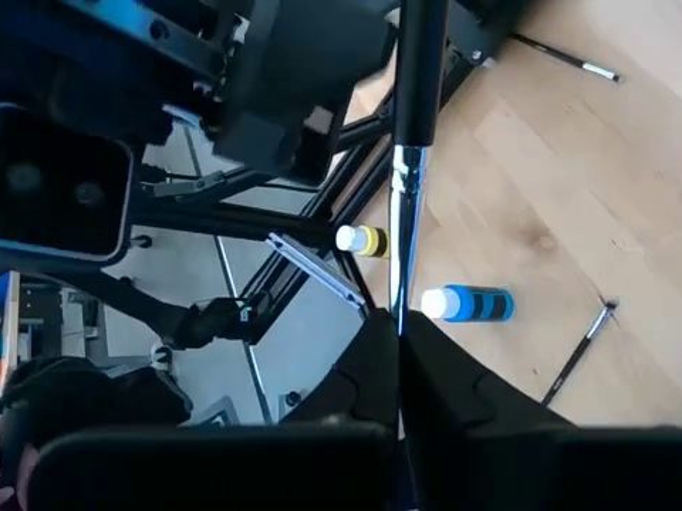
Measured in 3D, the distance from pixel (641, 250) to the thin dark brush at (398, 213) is 35.1 centimeters.
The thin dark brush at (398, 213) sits 9.0 centimeters from the camera.
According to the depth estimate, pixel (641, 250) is 35.7 centimeters from the camera.
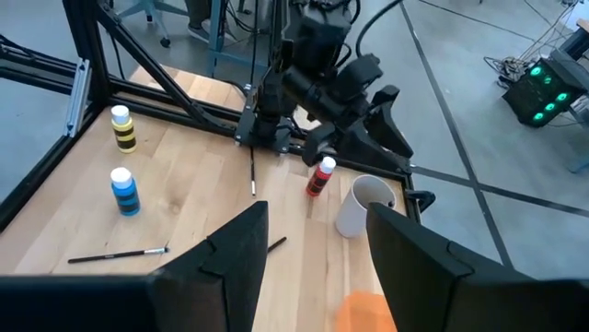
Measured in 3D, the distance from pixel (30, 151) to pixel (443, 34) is 443.0 centimeters.
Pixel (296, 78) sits 41.8 centimeters from the camera.
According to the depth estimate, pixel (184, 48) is 224.5 centimeters from the camera.
